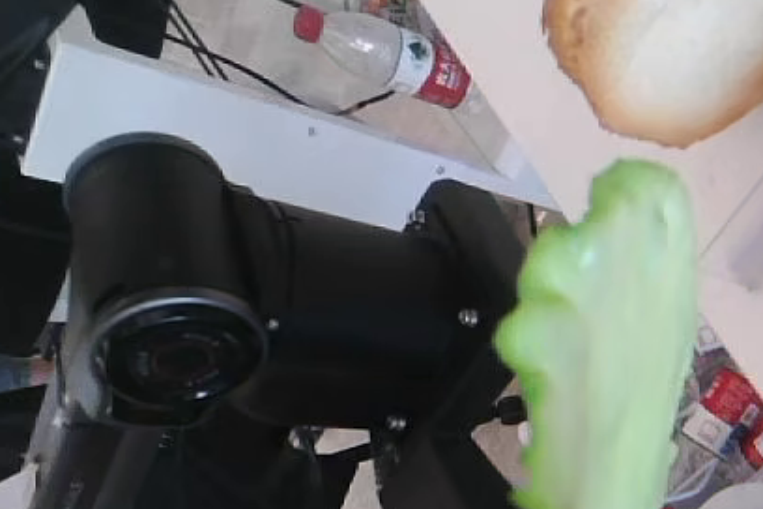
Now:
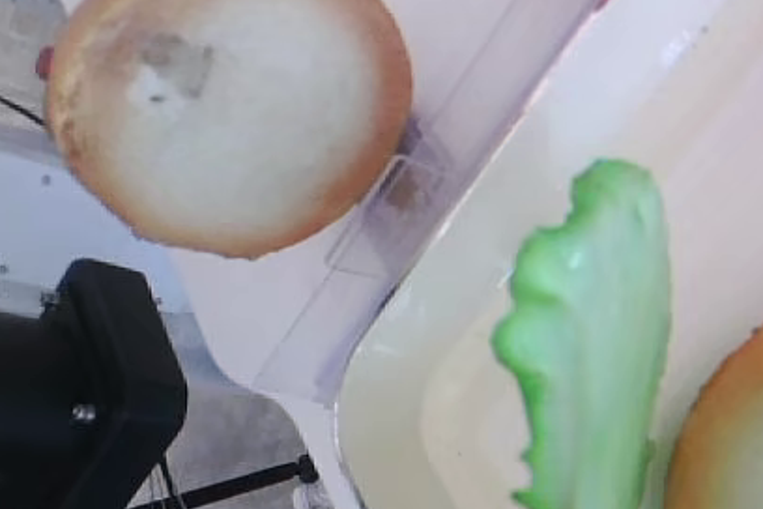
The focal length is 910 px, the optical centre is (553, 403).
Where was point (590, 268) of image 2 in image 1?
moved
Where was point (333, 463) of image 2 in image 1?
[750, 343]
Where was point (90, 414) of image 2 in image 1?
[474, 318]
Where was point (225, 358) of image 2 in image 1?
hidden
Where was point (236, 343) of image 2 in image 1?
hidden
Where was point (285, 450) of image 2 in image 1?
hidden
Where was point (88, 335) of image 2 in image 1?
[459, 246]
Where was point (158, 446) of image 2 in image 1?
hidden
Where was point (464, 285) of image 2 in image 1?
out of view
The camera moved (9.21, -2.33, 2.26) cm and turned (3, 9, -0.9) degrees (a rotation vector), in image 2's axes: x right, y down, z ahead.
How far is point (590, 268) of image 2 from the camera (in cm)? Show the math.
Same point in image 1: it moved, so can't triangulate
Estimated depth ≈ 12.0 cm
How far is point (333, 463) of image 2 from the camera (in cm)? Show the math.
Same point in image 1: (750, 343)
Lens distortion: small
With the camera's turn undone = (750, 343) rotated by (-3, -9, 0.9) degrees = (604, 394)
Disparity in x = 604 - 333 = 271 px
Pixels from centre = 604 - 553 = 51 px
Depth = (focal length × move right - pixels from centre × move ahead) / disparity = (910 × 9.21 - 51 × 2.26) / 271 = (8381.1 - 115.26) / 271 = 8265.84 / 271 = 30.5 cm
